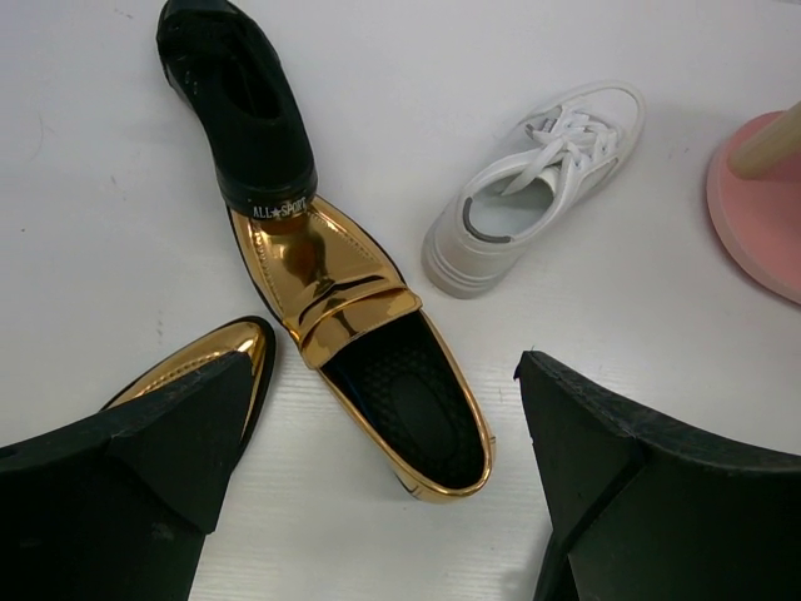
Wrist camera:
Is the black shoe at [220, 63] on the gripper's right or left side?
left
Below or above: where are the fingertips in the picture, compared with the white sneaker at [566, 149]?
below
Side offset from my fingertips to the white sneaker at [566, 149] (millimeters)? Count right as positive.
+121
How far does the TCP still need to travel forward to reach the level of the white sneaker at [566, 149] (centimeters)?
22.1
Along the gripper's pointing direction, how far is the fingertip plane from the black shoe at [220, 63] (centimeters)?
24.0
